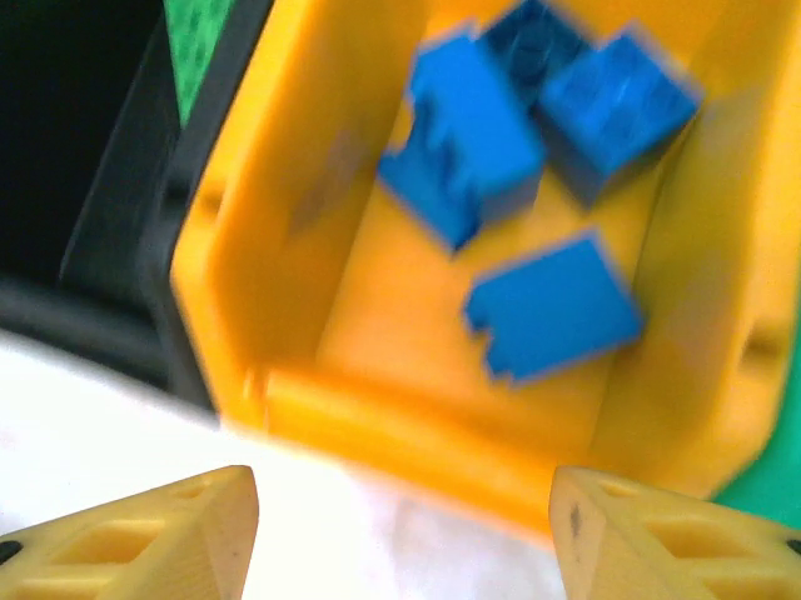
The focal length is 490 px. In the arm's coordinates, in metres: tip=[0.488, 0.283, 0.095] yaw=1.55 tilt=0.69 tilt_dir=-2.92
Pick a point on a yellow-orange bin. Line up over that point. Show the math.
Yellow-orange bin: at (321, 300)
Spot straight below the gripper: (429, 471)
Gap right in the picture ≈ -0.040 m
Gap up in the picture ≈ 0.052 m
Picture right, in the arm's axes = (cos(yaw), sin(yaw)) = (cos(1.55), sin(1.55)) = (0.021, 1.000)
Picture up, in the arm's axes = (-sin(yaw), cos(yaw)) = (-1.000, 0.021)
Move = gap right · picture right + gap up · picture up = -0.040 · (0.021, 1.000) + 0.052 · (-1.000, 0.021) = (-0.053, -0.039) m
New position = tip + move = (0.488, 0.283) + (-0.053, -0.039) = (0.435, 0.244) m
Distance to move = √((-0.053)² + (-0.039)²) = 0.066 m
Lined up before moving (within 0.02 m)? 0.066 ≥ 0.02, so no
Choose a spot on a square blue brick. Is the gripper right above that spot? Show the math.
Square blue brick: at (613, 105)
Spot straight below the gripper: (429, 471)
Gap right in the picture ≈ 0.053 m
Gap up in the picture ≈ 0.096 m
Picture right, in the arm's axes = (cos(yaw), sin(yaw)) = (cos(1.55), sin(1.55)) = (0.021, 1.000)
Picture up, in the arm's axes = (-sin(yaw), cos(yaw)) = (-1.000, 0.021)
Move = gap right · picture right + gap up · picture up = 0.053 · (0.021, 1.000) + 0.096 · (-1.000, 0.021) = (-0.095, 0.055) m
New position = tip + move = (0.488, 0.283) + (-0.095, 0.055) = (0.393, 0.338) m
Distance to move = √((-0.095)² + 0.055²) = 0.110 m
Lined up (within 0.02 m)? 0.110 ≥ 0.02, so no
